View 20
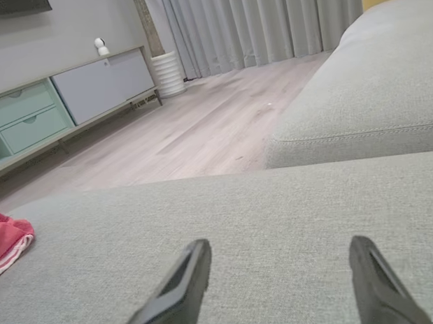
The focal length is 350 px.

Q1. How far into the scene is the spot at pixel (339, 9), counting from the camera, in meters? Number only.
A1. 3.32

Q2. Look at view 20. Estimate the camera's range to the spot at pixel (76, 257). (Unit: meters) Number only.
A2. 0.31

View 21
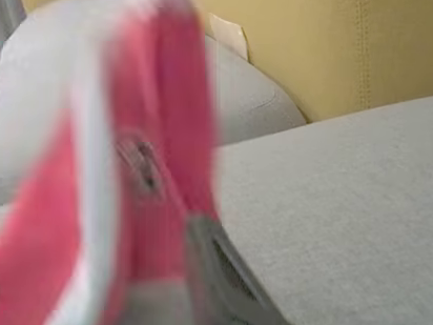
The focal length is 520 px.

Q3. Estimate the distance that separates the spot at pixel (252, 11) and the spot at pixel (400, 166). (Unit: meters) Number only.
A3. 0.56

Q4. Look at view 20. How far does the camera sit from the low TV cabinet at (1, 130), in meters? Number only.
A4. 2.08

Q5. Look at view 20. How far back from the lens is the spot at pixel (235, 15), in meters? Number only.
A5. 3.76

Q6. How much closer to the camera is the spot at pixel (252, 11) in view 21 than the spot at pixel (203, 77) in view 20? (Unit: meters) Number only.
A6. 3.24

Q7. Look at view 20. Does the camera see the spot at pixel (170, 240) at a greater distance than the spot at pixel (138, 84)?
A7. no

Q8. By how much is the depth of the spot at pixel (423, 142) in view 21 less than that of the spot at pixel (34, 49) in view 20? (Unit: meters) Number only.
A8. 2.31

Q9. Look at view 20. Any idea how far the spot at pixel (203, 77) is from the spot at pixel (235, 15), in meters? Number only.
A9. 0.73

